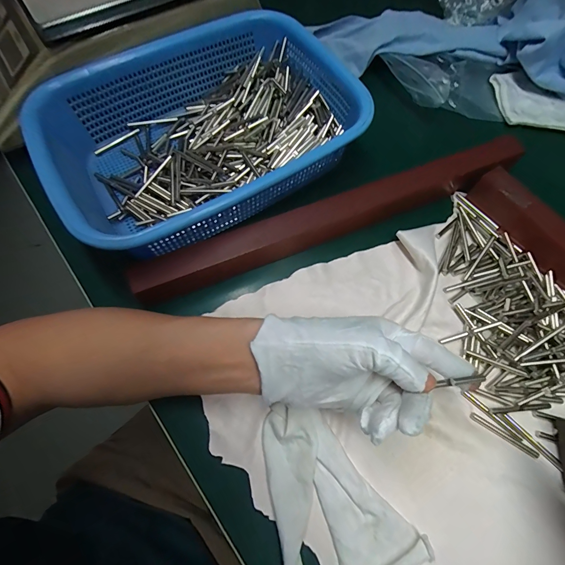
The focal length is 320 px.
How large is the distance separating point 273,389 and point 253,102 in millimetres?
303

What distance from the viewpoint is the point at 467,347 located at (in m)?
0.273

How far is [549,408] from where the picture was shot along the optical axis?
25.6 cm

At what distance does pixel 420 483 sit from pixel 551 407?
0.418 ft

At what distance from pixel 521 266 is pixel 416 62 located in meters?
0.268

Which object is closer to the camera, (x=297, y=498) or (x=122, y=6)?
(x=297, y=498)

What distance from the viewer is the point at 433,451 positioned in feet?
0.813

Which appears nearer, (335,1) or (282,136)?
(282,136)

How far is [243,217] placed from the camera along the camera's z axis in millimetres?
309

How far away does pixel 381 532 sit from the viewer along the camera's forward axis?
23.0 centimetres

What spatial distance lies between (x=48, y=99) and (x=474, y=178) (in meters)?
0.414

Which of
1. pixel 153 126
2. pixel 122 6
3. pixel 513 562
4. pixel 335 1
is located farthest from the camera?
pixel 335 1

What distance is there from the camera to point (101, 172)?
328 mm

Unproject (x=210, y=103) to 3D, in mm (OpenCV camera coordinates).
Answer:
(-81, -205, 358)

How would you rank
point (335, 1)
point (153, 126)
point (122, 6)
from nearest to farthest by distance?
point (122, 6) → point (153, 126) → point (335, 1)

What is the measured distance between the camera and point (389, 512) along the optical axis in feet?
0.761

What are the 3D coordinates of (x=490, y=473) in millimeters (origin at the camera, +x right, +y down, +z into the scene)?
(159, 145, 243)

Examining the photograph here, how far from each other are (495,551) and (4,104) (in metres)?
0.544

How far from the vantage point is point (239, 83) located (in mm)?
350

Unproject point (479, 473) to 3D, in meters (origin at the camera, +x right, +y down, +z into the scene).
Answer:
(0.151, 0.145, 0.244)

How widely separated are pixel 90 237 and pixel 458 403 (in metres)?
0.308

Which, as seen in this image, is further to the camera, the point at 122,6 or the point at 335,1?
the point at 335,1

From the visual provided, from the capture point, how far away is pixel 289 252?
302mm
